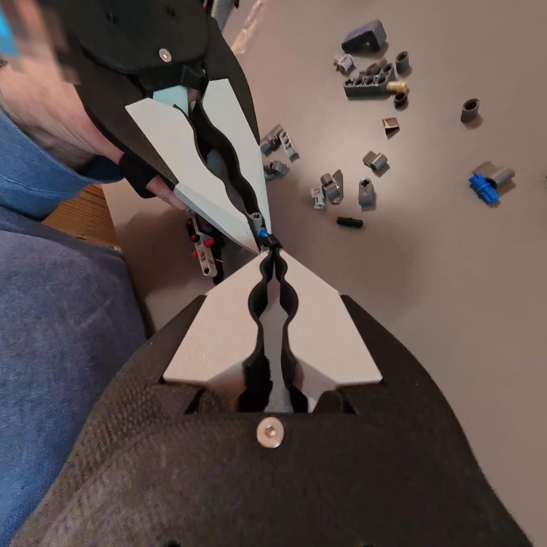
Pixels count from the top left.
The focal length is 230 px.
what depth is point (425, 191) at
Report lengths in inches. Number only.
5.2
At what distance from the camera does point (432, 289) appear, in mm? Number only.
120
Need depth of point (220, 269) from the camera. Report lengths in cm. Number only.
19.4
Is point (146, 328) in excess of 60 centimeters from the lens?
No
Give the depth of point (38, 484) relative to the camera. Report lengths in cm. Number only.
12.9
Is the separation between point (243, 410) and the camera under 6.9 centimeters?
No
